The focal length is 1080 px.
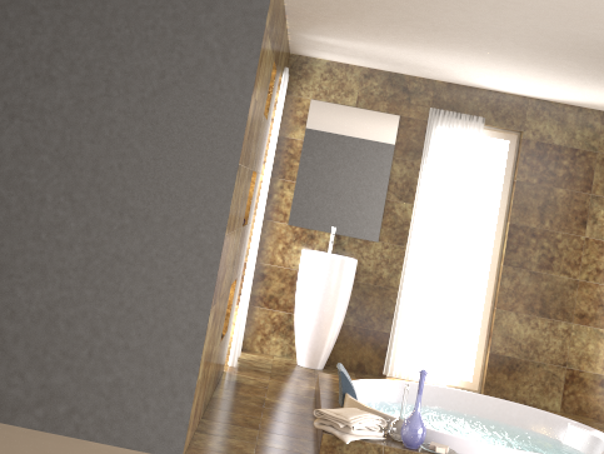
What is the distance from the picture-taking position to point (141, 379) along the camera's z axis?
17.8 feet

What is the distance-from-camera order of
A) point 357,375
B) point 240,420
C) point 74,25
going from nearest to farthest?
point 74,25
point 240,420
point 357,375

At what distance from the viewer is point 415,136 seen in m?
9.21

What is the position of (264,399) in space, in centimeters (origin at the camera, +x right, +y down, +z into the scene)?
(-25, 109, 732)

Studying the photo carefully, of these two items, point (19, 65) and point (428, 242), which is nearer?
point (19, 65)

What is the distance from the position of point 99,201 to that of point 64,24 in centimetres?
91

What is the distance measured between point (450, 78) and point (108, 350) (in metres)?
4.48

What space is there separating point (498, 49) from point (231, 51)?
7.66 ft

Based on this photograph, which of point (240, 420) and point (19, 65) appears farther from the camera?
point (240, 420)

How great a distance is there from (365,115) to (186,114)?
157 inches

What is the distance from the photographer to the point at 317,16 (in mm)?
7033

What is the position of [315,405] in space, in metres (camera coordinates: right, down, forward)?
(0.09, 1.15, 7.45)

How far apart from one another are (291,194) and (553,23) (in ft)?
12.5

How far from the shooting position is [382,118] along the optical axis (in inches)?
362

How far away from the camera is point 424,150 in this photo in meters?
9.17

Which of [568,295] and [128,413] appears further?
[568,295]

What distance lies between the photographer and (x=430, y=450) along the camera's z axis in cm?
606

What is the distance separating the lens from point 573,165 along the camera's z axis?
9206 millimetres

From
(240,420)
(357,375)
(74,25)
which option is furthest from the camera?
(357,375)

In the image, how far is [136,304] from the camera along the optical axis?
5.42 m

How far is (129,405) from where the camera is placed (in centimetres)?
543

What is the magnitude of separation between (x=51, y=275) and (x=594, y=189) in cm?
532

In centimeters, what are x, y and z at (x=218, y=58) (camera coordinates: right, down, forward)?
(-42, -85, 538)
